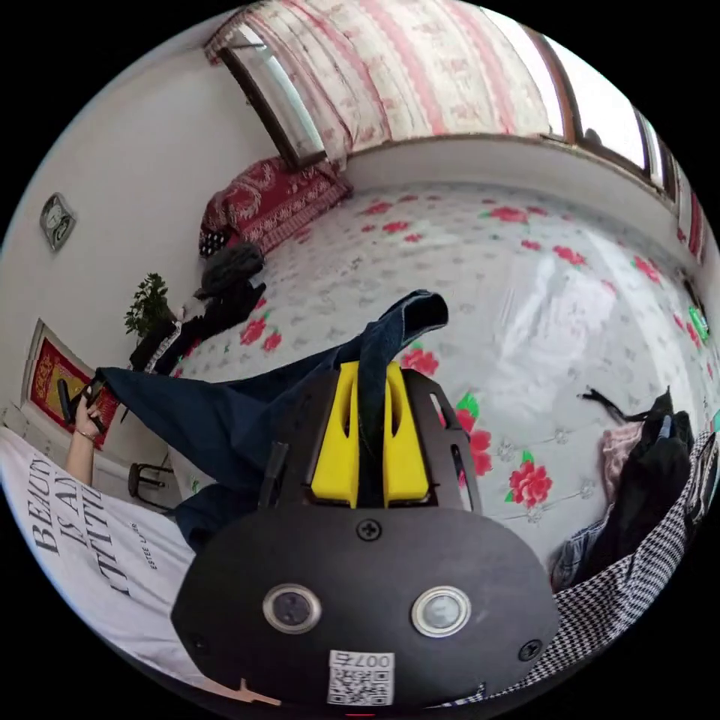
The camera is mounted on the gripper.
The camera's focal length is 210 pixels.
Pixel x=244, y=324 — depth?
I'd say 1.022 m.

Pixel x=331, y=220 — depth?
I'd say 1.481 m.

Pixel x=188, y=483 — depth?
I'd say 0.586 m.

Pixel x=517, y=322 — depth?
I'd say 0.530 m.

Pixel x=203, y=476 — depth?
I'd say 0.576 m.

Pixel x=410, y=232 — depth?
I'd say 0.983 m.

